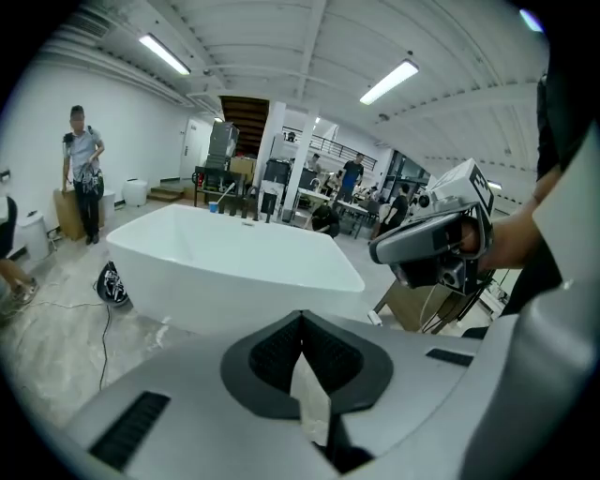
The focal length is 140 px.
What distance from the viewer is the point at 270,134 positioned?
10.081 feet

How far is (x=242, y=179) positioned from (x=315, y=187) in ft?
5.647

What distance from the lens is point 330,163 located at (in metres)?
7.608

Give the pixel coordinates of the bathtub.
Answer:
[224, 266]

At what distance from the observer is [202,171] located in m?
2.406

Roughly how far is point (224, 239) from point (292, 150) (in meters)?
7.894

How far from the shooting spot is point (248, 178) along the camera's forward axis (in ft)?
9.892

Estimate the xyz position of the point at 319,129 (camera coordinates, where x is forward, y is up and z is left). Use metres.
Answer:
(6.652, 6.195, -1.104)

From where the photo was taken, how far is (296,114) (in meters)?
5.639

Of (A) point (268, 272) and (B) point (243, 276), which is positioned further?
(A) point (268, 272)

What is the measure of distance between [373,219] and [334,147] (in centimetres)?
569.3

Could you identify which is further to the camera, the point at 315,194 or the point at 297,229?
the point at 315,194

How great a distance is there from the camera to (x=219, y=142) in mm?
2720

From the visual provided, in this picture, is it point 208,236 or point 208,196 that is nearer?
point 208,236

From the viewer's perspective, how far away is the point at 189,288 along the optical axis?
0.543 m

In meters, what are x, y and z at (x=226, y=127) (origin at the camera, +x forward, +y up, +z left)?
(2.611, 2.689, 1.728)

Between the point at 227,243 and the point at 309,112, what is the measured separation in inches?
127.00

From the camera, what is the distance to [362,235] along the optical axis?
13.189ft
